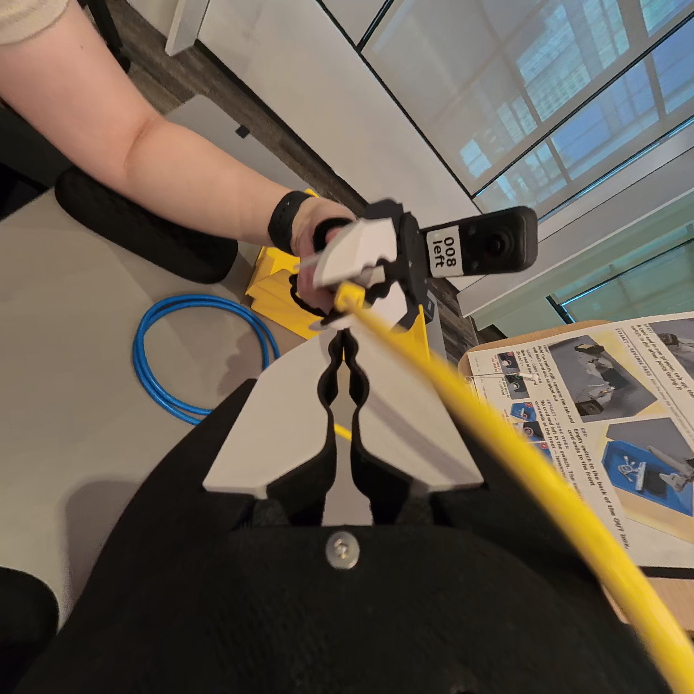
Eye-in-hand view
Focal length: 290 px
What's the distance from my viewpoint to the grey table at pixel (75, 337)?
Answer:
26.2 centimeters
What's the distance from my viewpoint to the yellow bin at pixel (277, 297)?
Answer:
38.1 centimeters
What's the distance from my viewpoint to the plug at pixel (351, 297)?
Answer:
13.2 centimeters
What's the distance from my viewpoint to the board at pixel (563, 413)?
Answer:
38.1 centimeters
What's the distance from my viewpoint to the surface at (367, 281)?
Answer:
22.2 centimeters
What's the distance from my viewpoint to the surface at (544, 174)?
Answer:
270.1 centimeters
